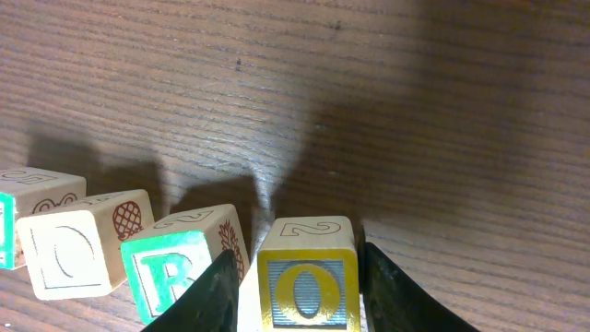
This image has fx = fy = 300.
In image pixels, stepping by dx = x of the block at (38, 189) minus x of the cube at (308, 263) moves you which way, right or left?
Left
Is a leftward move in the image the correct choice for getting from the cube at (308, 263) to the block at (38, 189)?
Yes
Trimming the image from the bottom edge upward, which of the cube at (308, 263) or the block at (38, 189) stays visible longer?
The block
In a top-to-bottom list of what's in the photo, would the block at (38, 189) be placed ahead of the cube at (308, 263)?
Yes
